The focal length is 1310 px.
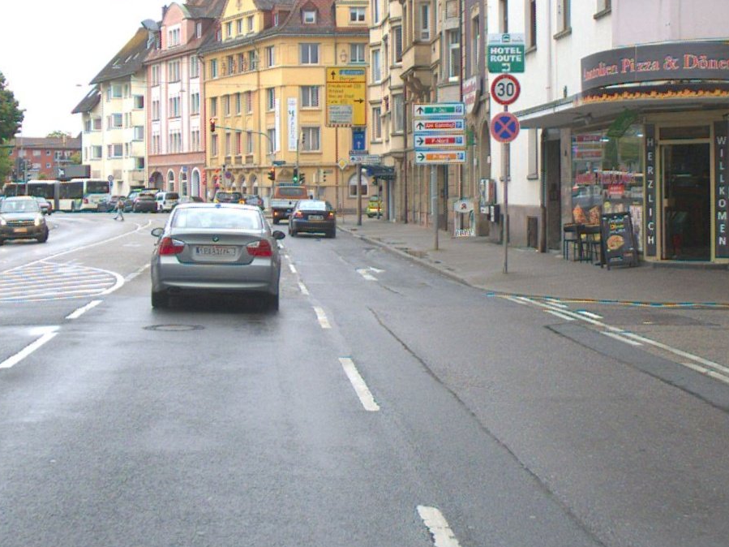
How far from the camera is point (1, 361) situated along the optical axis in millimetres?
11844

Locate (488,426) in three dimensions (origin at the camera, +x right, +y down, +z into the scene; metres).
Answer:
(0.83, 0.98, 8.93)

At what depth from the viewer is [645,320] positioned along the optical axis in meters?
17.1

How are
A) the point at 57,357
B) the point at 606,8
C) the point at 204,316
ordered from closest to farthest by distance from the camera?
1. the point at 57,357
2. the point at 204,316
3. the point at 606,8

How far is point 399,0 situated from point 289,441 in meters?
59.3

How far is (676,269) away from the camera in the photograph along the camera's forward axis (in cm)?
2396

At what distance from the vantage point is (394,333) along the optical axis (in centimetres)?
1471

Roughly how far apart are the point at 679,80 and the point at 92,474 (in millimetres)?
18134

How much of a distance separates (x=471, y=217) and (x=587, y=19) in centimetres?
1710

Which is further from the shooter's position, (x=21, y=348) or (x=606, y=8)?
(x=606, y=8)

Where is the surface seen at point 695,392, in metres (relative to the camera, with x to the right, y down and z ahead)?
(2.65, 0.90, 10.63)

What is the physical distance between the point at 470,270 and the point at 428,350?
14.0 metres

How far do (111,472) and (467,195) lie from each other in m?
40.3

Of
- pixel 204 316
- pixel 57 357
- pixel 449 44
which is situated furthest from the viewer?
pixel 449 44

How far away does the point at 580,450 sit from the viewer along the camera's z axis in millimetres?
8108

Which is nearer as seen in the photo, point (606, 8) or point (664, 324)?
point (664, 324)

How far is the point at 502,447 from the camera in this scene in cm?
820

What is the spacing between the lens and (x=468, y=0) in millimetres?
45619

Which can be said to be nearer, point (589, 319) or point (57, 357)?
point (57, 357)

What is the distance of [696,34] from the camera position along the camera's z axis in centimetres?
2332

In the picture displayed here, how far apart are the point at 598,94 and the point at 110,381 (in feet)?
48.9

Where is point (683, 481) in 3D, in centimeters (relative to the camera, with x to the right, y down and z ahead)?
(174, 108, 729)

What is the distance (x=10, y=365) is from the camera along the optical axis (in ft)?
38.4
